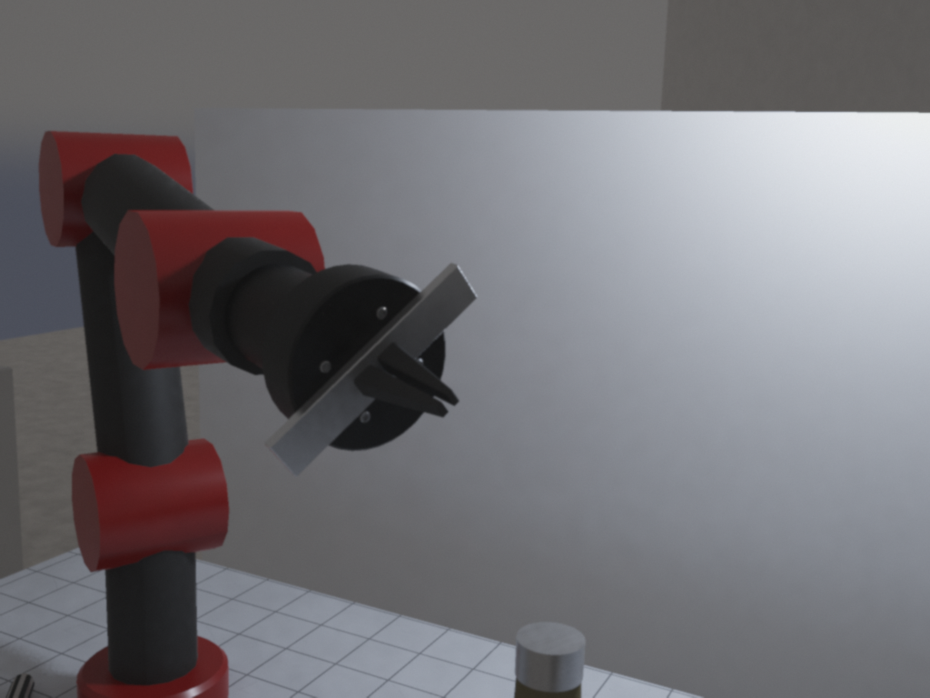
**Question:** Give the depth of the spot at (68, 514) relative to the camera.
**Answer:** approx. 115.6 inches

**Question:** Now find how far the spot at (349, 121) is from the spot at (68, 514).
**Answer:** approx. 88.3 inches

**Question:** Please report the distance between the lens and the spot at (813, 182).
**Answer:** approx. 34.7 inches

